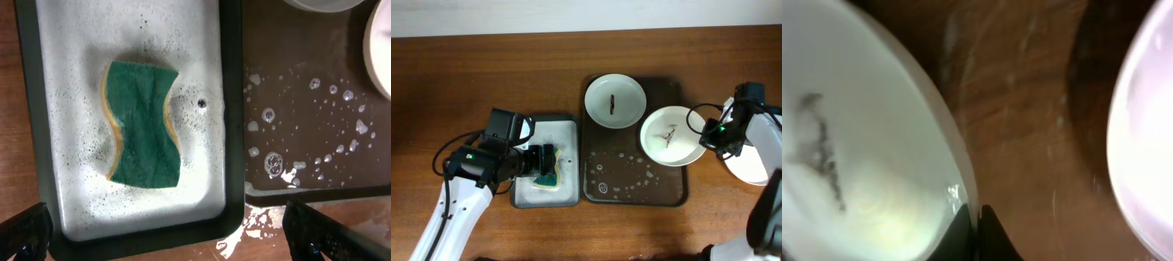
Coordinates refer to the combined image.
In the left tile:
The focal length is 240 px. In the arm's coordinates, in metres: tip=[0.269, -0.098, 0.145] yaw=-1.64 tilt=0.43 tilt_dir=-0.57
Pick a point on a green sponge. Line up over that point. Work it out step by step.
Green sponge: pixel (143, 124)
Going straight down, the gripper lands at: (138, 155)
Error right in the picture ≈ 0.005 m
Error up in the picture ≈ 0.029 m
Picture right, in the arm's axes = (cos(yaw), sin(yaw)) = (cos(-1.64), sin(-1.64)) = (-0.069, -0.998)
Picture up, in the arm's axes = (-sin(yaw), cos(yaw)) = (0.998, -0.069)
Move = error right · picture right + error up · picture up = 0.005 · (-0.069, -0.998) + 0.029 · (0.998, -0.069) = (0.029, -0.007) m
Goal = tip + move = (0.269, -0.098) + (0.029, -0.007) = (0.298, -0.105) m
Length of the move = √(0.029² + (-0.007)²) = 0.030 m
Lined up before the move (within 0.02 m)? 0.030 ≥ 0.02, so no
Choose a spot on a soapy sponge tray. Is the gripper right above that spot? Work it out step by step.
Soapy sponge tray: pixel (61, 86)
Going straight down, the gripper lands at: (138, 155)
Error right in the picture ≈ -0.072 m
Error up in the picture ≈ 0.063 m
Picture right, in the arm's axes = (cos(yaw), sin(yaw)) = (cos(-1.64), sin(-1.64)) = (-0.069, -0.998)
Picture up, in the arm's axes = (-sin(yaw), cos(yaw)) = (0.998, -0.069)
Move = error right · picture right + error up · picture up = -0.072 · (-0.069, -0.998) + 0.063 · (0.998, -0.069) = (0.068, 0.068) m
Goal = tip + move = (0.269, -0.098) + (0.068, 0.068) = (0.337, -0.030) m
Length of the move = √(0.068² + 0.068²) = 0.096 m
Lined up (within 0.02 m)? 0.096 ≥ 0.02, so no
